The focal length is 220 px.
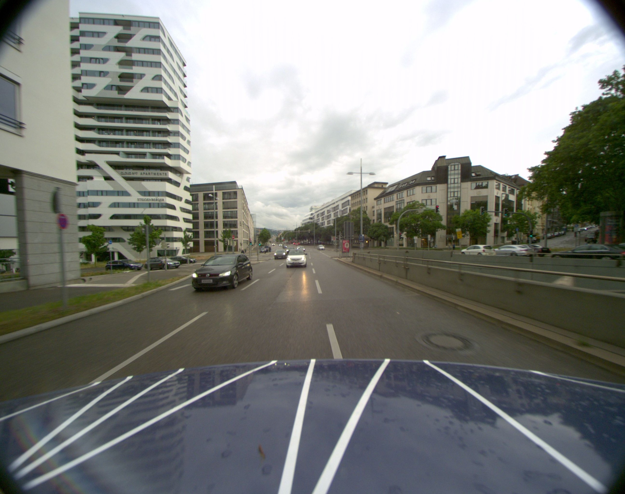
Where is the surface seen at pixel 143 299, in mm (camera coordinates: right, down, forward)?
(-6058, 1790, 7806)

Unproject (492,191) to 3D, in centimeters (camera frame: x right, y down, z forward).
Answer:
(4559, -1478, 5613)

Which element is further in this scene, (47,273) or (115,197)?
(115,197)

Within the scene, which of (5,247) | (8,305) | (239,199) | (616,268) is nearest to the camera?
(8,305)

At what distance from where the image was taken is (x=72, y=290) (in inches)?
394

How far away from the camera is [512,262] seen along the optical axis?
1376 cm

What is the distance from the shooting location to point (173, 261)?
1111 inches

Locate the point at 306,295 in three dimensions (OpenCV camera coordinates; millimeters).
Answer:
(-245, 1646, 7822)

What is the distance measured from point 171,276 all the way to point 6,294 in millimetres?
7027

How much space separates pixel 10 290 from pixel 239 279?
29.4ft

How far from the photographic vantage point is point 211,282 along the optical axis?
326 inches

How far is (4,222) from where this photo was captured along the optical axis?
631 inches

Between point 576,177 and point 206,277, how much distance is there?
33.3 metres

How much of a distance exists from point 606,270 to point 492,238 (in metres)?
60.3

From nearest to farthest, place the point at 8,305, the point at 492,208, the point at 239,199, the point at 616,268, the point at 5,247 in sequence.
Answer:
the point at 8,305, the point at 616,268, the point at 5,247, the point at 492,208, the point at 239,199

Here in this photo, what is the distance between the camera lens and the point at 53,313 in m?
5.71

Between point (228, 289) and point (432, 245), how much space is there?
6552 cm

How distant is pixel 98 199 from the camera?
5667 centimetres

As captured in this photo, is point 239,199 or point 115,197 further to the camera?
point 239,199

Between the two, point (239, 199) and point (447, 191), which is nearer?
point (447, 191)

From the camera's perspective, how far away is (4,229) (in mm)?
16053

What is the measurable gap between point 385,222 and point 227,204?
188 ft

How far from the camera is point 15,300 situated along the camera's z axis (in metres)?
8.09
